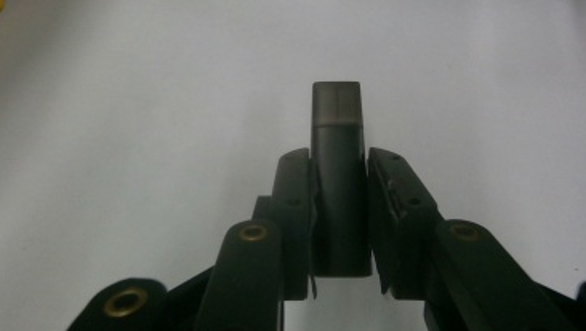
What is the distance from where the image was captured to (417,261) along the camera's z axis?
6.7 centimetres

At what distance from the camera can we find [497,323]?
4.5 centimetres

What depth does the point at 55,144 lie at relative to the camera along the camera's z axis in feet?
0.542

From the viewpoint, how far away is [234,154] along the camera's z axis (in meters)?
0.166

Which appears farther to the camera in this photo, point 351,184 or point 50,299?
point 50,299

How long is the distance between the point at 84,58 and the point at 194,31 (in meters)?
0.059

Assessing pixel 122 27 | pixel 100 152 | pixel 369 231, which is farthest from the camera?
pixel 122 27

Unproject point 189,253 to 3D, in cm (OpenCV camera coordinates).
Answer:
(-4.3, 3.6, 14.6)

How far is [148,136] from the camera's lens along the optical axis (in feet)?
0.552

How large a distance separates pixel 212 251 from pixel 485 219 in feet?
0.401

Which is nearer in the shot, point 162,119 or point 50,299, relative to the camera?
point 50,299

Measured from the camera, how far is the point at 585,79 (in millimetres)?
189

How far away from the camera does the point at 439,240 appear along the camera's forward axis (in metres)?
0.060

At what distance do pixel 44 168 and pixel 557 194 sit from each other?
0.785 feet

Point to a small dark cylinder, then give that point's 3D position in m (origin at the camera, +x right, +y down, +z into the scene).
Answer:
(337, 181), at (0.012, 0.004, 0.092)

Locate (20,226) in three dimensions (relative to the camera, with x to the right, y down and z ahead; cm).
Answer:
(-11.4, 2.5, 14.9)

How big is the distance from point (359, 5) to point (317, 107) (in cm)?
14.2

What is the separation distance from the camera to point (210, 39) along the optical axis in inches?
7.67
